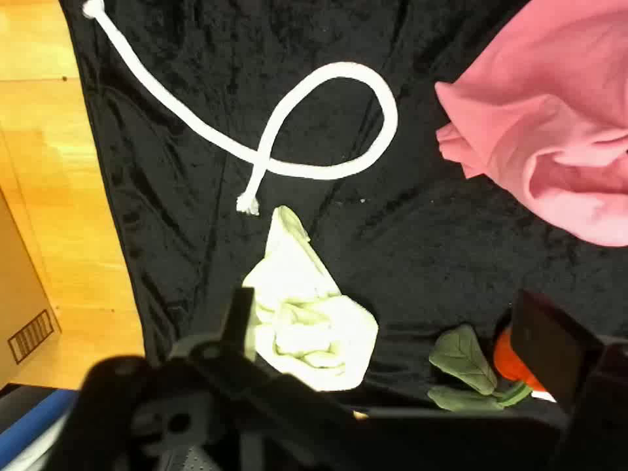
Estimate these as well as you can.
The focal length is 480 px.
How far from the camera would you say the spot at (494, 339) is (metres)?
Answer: Approximately 0.574 metres.
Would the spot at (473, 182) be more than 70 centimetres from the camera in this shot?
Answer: Nope
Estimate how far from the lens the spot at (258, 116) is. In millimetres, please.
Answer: Approximately 511 millimetres.
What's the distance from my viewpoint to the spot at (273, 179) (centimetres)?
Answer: Somewhere near 53.7 centimetres.
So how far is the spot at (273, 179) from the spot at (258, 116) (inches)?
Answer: I'd say 2.8 inches.
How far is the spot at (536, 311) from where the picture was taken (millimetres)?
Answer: Approximately 147 millimetres.
